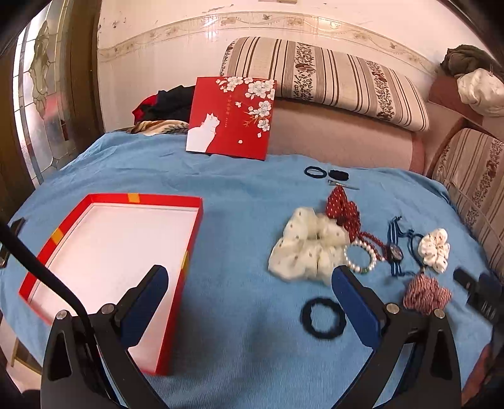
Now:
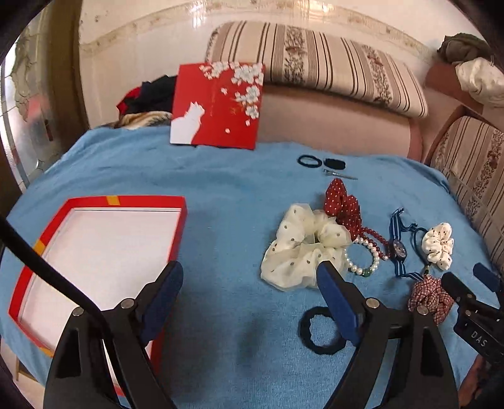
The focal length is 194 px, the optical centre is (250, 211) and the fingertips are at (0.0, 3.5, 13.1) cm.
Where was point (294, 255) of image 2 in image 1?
[298, 250]
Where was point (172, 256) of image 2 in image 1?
[189, 249]
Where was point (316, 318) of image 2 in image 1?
[317, 306]
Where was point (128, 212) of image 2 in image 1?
[147, 209]
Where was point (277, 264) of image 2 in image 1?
[283, 257]
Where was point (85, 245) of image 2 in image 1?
[105, 236]
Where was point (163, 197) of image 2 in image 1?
[182, 197]
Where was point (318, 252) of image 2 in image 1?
[319, 247]
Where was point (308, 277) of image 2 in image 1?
[309, 268]
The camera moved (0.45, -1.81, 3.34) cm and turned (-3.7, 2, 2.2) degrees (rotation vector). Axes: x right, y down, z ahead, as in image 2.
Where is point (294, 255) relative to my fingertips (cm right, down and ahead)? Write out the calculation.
Match in image 1: (298, 250)
Lens distortion: small
Corrected for the turn = (298, 250) rotated by (3.7, -2, -2.2) degrees = (292, 235)
Disparity in y = 235 - 255 = -20 px
Pixels from centre = 235 - 211 = 24 px
Depth = (focal length * move down - pixels from centre * move ahead) / disparity = (194 * (-1.81) - 24 * 3.34) / (-20) = (-351.14 - 80.16) / (-20) = -431.3 / (-20) = 21.6 cm
Right of the camera ~ 5.1 cm
Down from the camera ~ 5.2 cm
From the fingertips = (right, down, depth) - fingertips = (5.1, 5.2, 21.6) - (0.0, 3.5, 13.1) = (5.1, 1.7, 8.5) cm
If I closed now, would that point be between the fingertips? no
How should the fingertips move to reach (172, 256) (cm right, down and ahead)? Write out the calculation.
Match in image 1: (189, 249)
Lens distortion: too large to triangulate
Depth by eye ~ 21.5 cm
Right of the camera ~ -9.4 cm
Down from the camera ~ 5.5 cm
From the fingertips = (right, down, depth) - fingertips = (-9.4, 5.5, 21.5) - (0.0, 3.5, 13.1) = (-9.4, 2.0, 8.4) cm
If I closed now, would that point be between the fingertips? no
